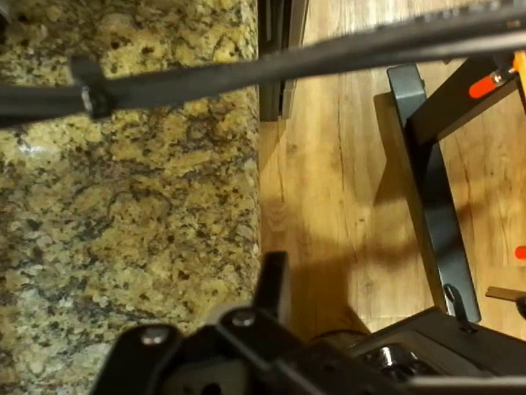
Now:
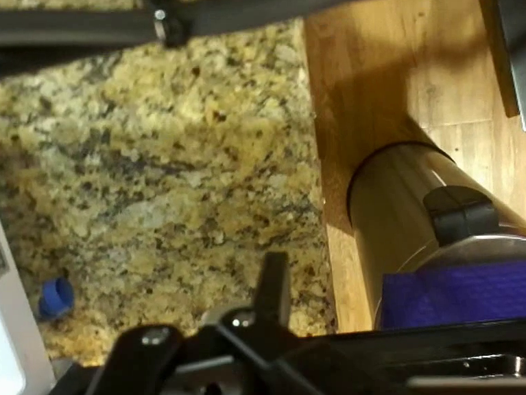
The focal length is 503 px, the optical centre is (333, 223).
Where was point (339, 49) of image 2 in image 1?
[289, 243]
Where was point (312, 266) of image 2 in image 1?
out of view
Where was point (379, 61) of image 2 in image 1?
[324, 255]
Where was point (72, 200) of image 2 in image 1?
[36, 338]
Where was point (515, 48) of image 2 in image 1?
[441, 254]
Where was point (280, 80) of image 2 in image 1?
[237, 251]
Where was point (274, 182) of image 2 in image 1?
hidden
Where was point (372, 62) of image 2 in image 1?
[317, 256]
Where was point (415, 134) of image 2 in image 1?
[354, 323]
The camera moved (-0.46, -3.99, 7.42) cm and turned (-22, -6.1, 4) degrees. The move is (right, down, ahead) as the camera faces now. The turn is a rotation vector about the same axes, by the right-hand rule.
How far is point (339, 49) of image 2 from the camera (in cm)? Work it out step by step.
Match in image 1: (289, 243)
Lens distortion: small
Without the rotation = (289, 243) rotated by (22, 6.1, -4) degrees = (337, 44)
Parallax in y = 44 - 49 = -5 px, too small to triangulate
Estimated depth: about 116.3 cm
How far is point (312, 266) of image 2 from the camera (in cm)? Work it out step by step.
Match in image 1: out of view, so can't triangulate
Estimated depth: about 38.8 cm
